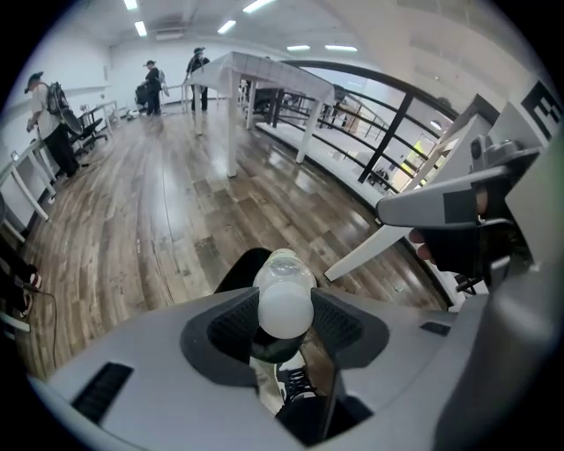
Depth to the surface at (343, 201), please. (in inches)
40.3 in
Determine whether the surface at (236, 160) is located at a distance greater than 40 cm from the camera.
yes
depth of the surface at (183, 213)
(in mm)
631 mm
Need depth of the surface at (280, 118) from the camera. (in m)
1.510 m
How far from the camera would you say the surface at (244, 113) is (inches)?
98.1 in
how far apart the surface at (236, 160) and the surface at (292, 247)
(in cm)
89.9 cm
